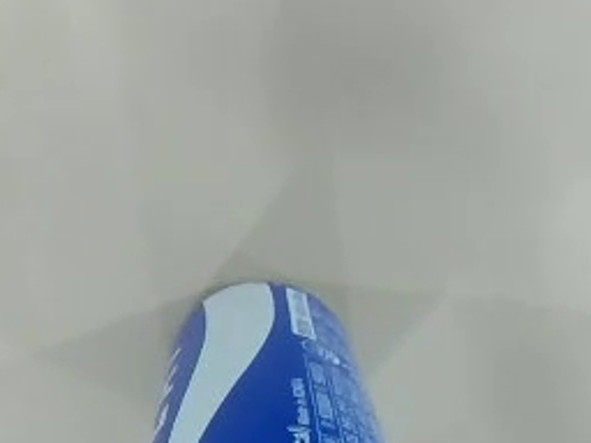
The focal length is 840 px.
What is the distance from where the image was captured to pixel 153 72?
0.21 meters

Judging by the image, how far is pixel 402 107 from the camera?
0.709ft

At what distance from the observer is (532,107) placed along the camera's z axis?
217mm

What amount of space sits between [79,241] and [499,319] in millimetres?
117

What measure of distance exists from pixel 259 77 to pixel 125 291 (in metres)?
0.07

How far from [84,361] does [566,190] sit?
14.1 centimetres

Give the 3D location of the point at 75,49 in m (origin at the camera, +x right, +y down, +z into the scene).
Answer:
(-0.056, -0.045, 0.209)

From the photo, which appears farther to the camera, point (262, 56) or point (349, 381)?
point (262, 56)

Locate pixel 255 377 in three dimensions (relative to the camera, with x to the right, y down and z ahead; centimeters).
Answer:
(-0.7, 2.9, 15.5)

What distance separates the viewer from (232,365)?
16.2 centimetres

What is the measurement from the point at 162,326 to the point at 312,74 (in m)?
0.08

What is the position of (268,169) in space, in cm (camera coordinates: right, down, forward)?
(-0.7, -1.4, 21.8)

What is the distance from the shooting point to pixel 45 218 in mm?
217

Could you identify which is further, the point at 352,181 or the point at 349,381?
the point at 352,181

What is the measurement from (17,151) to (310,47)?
81 millimetres

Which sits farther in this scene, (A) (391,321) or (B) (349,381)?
(A) (391,321)

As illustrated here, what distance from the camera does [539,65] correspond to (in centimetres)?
21.5

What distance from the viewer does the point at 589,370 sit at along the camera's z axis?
0.765ft

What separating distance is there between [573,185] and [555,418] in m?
0.07

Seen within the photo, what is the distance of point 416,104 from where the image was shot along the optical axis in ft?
0.71

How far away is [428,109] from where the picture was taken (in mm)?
216
